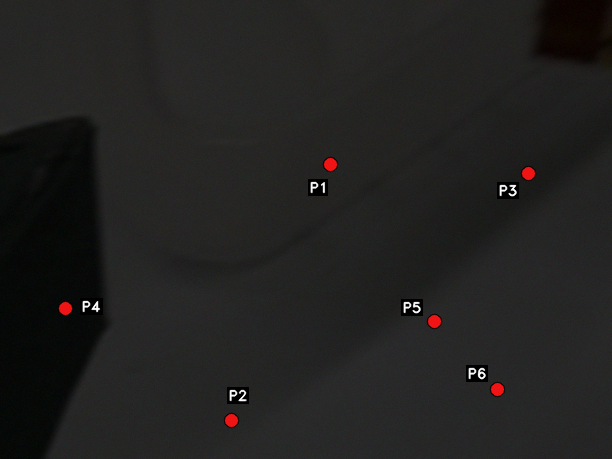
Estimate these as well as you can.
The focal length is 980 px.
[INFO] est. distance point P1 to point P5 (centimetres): 4.3
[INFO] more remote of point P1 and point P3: point P3
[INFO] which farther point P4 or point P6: point P6
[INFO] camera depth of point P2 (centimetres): 20.4
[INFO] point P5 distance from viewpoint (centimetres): 22.4
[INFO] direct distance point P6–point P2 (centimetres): 5.7
